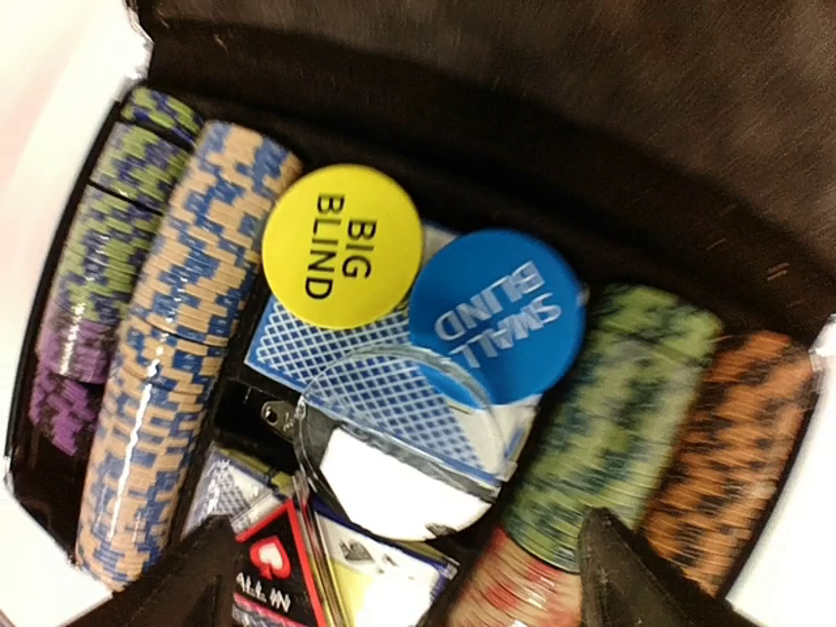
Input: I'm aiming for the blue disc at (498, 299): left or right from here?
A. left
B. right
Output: B
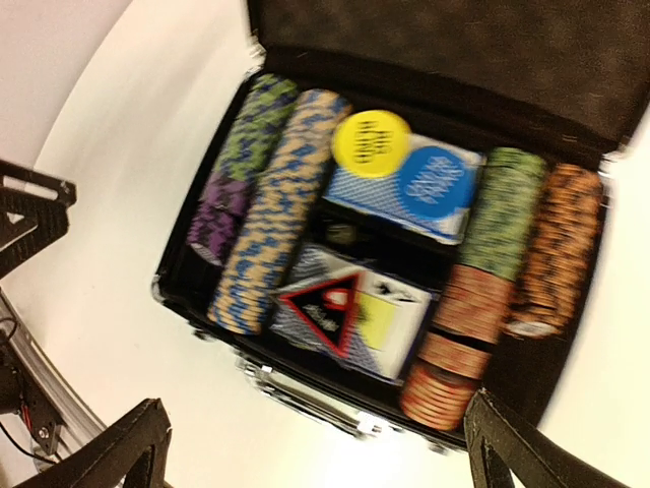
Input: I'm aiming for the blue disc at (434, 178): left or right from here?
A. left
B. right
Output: B
